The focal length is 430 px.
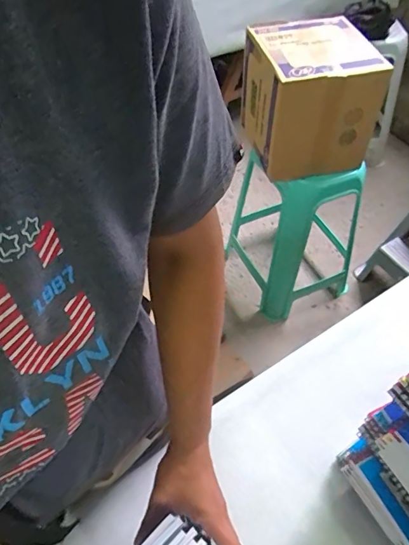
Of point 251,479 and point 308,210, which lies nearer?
point 251,479

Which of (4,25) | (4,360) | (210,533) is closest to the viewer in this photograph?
(4,25)

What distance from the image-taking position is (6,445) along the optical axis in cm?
24.5

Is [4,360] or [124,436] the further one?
[124,436]

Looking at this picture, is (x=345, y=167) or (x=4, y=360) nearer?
(x=4, y=360)

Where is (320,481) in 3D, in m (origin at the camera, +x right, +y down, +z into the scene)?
(0.144, 0.260, 0.531)

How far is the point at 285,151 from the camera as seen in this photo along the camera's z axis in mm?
1216

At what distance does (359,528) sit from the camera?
50.4 cm

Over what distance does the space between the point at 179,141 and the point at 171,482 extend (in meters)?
0.330

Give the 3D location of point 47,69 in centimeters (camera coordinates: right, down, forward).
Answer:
(-6.6, -8.5, 17.9)

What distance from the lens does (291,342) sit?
1.584 m

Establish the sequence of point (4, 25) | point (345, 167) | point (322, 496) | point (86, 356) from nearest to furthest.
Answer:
point (4, 25) → point (86, 356) → point (322, 496) → point (345, 167)

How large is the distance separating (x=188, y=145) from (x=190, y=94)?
3.1cm

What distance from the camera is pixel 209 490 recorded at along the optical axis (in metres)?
0.425

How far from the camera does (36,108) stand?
18.0 cm

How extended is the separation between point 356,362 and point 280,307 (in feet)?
3.009

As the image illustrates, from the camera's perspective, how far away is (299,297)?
1737 millimetres

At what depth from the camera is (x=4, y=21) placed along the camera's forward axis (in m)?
0.159

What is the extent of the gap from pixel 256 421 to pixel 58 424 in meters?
0.368

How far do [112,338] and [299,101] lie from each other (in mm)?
990

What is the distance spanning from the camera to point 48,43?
0.175 m

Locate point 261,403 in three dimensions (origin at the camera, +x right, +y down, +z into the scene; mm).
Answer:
(81, 186, 608)

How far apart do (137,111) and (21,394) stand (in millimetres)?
160
